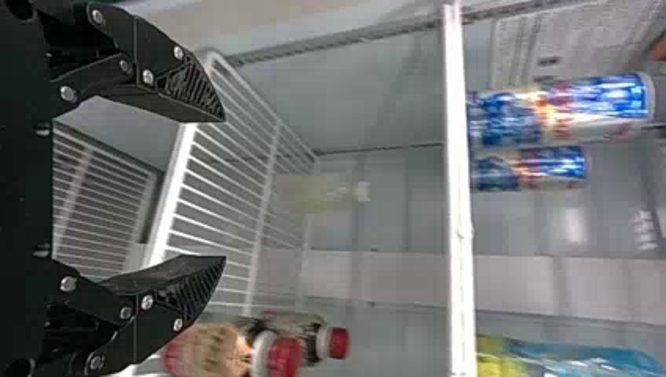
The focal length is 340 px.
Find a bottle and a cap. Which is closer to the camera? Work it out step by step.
Bottle: pixel (324, 340), depth: about 43.4 cm
Cap: pixel (285, 352), depth: about 30.6 cm
Depths: 30.6 < 43.4
Closer: cap
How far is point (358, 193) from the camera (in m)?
0.485
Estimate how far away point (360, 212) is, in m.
0.650
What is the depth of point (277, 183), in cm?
52.5
